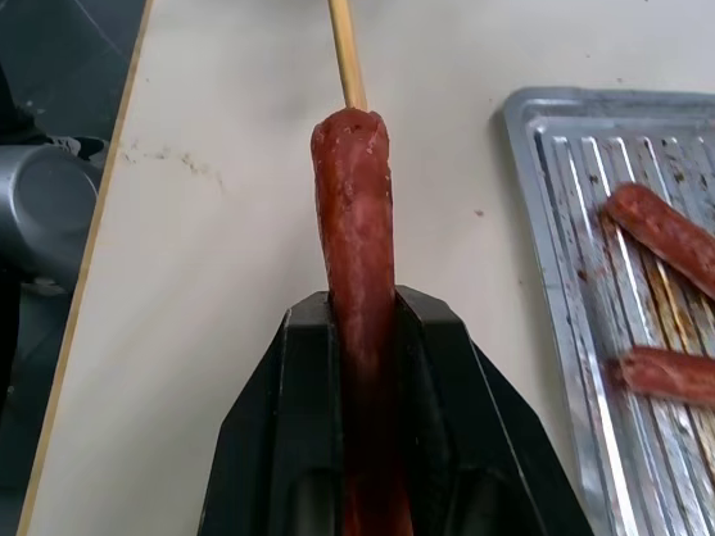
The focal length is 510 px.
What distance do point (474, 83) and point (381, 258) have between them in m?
0.180

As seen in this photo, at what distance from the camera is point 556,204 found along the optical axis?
208 millimetres

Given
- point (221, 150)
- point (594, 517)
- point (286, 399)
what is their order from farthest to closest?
point (221, 150)
point (594, 517)
point (286, 399)

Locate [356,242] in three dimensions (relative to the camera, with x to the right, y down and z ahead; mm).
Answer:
(0, -4, 88)

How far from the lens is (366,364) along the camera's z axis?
83mm

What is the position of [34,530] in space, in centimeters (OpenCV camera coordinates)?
(-9.9, 8.1, 15.1)

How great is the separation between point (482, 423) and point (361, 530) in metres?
0.033

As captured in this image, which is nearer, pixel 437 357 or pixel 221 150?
pixel 437 357

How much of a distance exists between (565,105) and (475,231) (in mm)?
73

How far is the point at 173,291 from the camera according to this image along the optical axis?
0.190 metres

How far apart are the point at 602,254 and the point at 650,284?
2.0 centimetres

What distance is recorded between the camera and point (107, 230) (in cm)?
19.7

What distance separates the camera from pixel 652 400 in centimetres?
17.8

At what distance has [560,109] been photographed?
0.223 metres

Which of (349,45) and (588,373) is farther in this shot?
(588,373)

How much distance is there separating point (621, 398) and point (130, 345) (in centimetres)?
17.4

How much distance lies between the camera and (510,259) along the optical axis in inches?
7.91

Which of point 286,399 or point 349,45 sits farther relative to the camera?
point 349,45

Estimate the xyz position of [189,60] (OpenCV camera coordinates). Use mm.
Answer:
(-81, -101, 239)

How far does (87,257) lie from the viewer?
192mm

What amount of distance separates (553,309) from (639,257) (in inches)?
1.82

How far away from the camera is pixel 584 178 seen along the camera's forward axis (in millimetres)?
215

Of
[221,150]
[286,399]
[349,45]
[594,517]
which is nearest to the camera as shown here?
[286,399]
